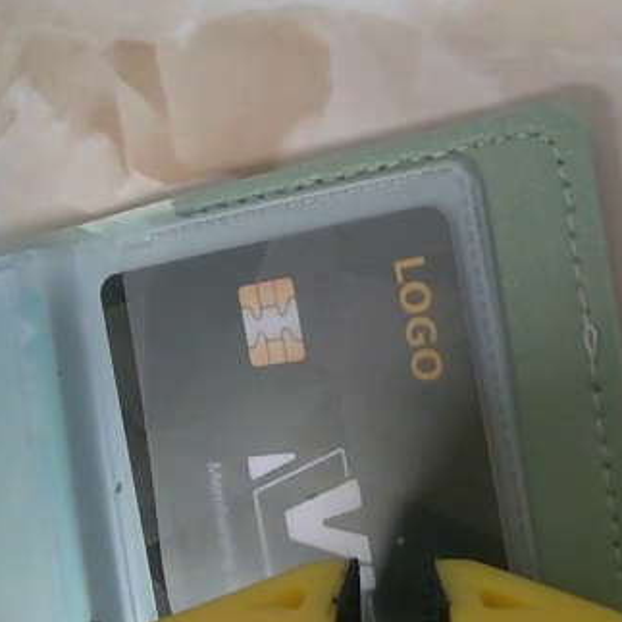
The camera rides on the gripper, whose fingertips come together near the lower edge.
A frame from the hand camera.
Lateral offset, tool tip to the black credit card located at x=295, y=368 (mm)?
Left 13 mm
Gripper vs the black credit card in the camera picture: move up or move down to point straight at it?
Up
Tell me how much farther the gripper must advance to line up with the black credit card. (in mm)
18 mm
